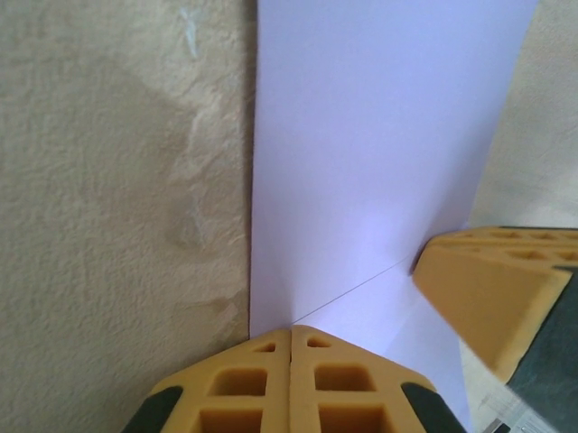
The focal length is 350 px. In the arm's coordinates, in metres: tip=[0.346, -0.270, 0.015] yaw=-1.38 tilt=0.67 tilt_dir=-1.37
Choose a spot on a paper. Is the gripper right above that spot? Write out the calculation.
Paper: at (378, 163)
Spot straight below the gripper: (286, 341)
Offset right in the image ~ 0.028 m
Offset up in the image ~ 0.045 m
Image right, in the arm's axes = (cos(yaw), sin(yaw)) = (cos(-1.38), sin(-1.38)) = (0.190, -0.982)
Image up, in the arm's axes = (-sin(yaw), cos(yaw)) = (0.982, 0.190)
Move = offset right * image right + offset up * image up = 0.028 * (0.190, -0.982) + 0.045 * (0.982, 0.190) = (0.050, -0.019) m
New position = tip + move = (0.346, -0.270) + (0.050, -0.019) = (0.396, -0.289) m
Distance to move = sqrt(0.050**2 + (-0.019)**2) = 0.053 m
Lined up (within 0.02 m)? 0.053 >= 0.02, so no
